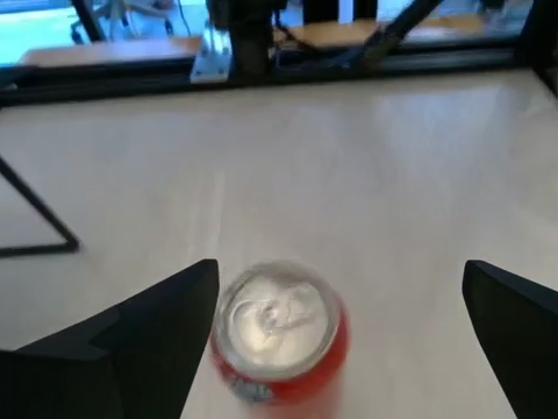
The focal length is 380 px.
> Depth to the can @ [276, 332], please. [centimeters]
About 15.6 centimetres.
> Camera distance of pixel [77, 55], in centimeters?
About 58.4 centimetres.
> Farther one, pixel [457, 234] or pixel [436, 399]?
Pixel [457, 234].
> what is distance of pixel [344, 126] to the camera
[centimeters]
About 43.6 centimetres.
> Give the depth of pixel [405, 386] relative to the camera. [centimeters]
About 25.2 centimetres.
